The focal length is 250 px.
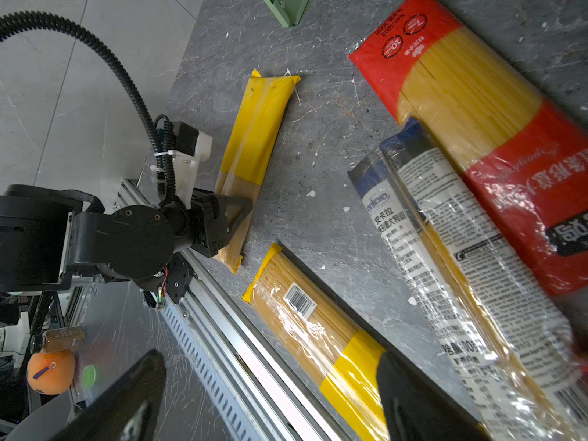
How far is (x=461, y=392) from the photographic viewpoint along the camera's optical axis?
0.744ft

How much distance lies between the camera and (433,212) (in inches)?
8.88

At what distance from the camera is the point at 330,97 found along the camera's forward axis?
33.6 cm

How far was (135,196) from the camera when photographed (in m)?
0.598

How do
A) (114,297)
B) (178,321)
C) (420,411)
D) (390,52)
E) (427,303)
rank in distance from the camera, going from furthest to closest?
1. (114,297)
2. (178,321)
3. (390,52)
4. (427,303)
5. (420,411)

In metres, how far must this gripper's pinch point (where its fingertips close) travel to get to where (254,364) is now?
0.286

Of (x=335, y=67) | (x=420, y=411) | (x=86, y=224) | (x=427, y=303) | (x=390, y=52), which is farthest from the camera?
(x=335, y=67)

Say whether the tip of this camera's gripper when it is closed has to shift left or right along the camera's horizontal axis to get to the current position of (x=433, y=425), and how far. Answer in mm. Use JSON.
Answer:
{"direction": "right", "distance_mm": 46}

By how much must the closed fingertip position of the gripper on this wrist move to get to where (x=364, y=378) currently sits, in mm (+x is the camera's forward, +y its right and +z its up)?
(146, 75, -89)

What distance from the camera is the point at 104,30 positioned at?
0.504m

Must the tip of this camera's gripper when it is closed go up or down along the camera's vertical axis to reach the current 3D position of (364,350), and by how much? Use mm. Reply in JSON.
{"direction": "down", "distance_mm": 68}

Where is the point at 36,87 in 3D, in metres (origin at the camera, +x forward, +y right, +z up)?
(0.463, -0.533, 0.259)

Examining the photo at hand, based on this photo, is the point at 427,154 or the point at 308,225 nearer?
the point at 427,154

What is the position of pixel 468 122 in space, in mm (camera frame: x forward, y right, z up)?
(226, 147, 79)

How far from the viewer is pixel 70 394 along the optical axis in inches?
25.11

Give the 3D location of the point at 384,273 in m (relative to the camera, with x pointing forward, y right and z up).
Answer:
(0.271, 0.094, -0.053)

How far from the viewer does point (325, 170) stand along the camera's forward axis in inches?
12.79

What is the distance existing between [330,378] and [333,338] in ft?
0.119

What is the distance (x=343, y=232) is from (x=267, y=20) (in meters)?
0.373

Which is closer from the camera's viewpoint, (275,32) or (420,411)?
(420,411)

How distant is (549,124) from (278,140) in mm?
277

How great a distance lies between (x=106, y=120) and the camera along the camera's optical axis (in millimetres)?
574

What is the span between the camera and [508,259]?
0.195 m

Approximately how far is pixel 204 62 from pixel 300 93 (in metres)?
0.287

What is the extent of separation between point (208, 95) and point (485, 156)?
0.466 meters

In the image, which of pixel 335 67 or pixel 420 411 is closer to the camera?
pixel 420 411

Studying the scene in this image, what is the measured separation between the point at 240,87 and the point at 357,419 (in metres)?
0.473
